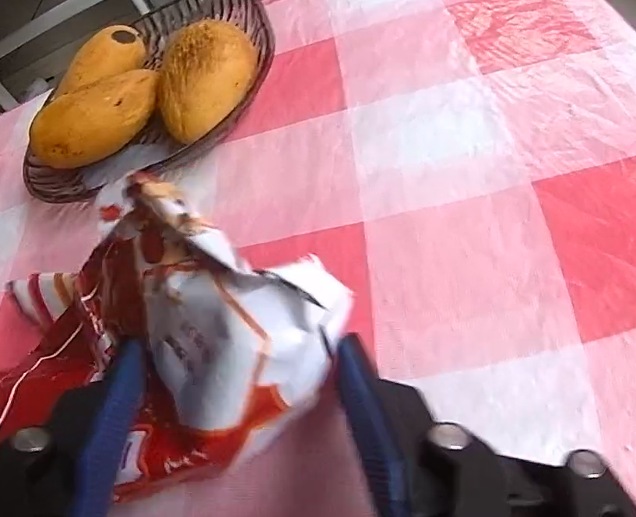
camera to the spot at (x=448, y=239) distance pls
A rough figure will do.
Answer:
approximately 15 cm
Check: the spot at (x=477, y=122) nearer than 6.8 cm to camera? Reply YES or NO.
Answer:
NO
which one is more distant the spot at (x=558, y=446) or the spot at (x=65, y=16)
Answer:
the spot at (x=65, y=16)
